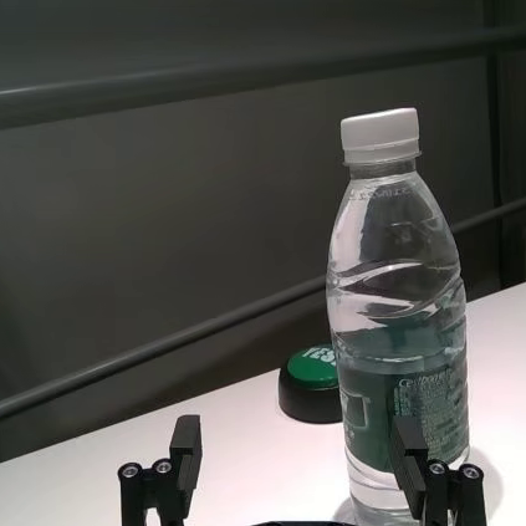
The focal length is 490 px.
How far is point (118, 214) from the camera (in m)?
0.842
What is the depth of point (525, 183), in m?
1.345
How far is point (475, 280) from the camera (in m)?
1.336
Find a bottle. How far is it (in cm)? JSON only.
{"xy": [394, 282], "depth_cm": 20.6}
